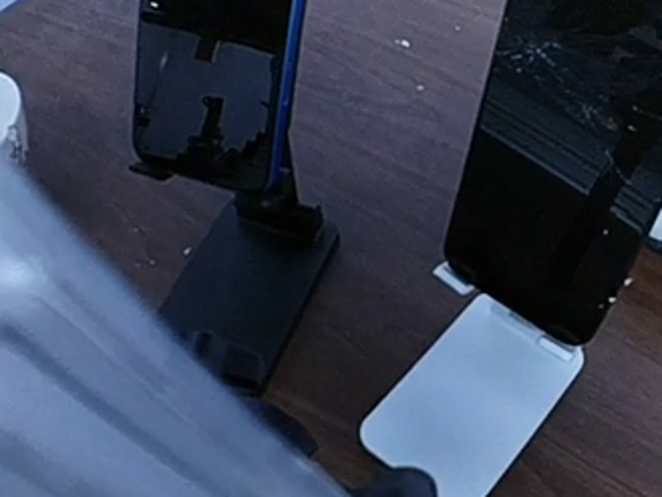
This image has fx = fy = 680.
**Question:** How far away from the viewer does the spot at (439,280) sit in cm? Just the number.
**Answer:** 36.8

**Question:** From where this photo was taken, how far away is the spot at (61,93) in cm? Just the number.
**Answer:** 49.0

**Question:** What is the direct line distance between the spot at (286,226) and the spot at (61,93) in cm? Just the number.
**Answer:** 24.0

**Question:** What is the Euclidean distance between the spot at (485,463) and the spot at (439,280) in cm? Just the number.
**Answer:** 10.9

